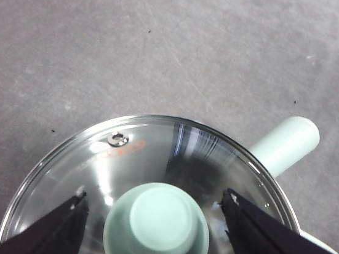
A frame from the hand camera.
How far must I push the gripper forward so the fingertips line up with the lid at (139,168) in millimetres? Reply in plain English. The approach depth from the fingertips to the lid at (139,168) is about 59 mm.
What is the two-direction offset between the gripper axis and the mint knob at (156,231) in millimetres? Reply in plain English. You point straight at the mint knob at (156,231) after moving 1 mm left and 4 mm down.
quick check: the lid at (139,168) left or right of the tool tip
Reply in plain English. In this image, the lid at (139,168) sits on the gripper's left.
